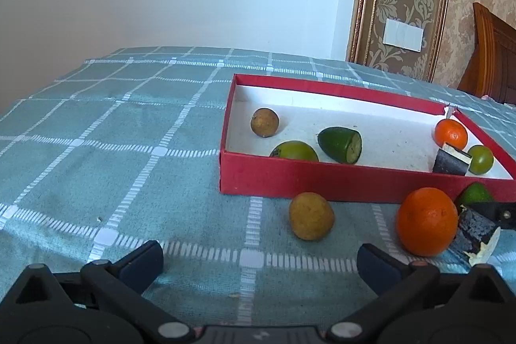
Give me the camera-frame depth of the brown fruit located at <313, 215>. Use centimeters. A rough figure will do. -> 16 cm.
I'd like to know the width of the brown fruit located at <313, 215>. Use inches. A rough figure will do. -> 1 in.
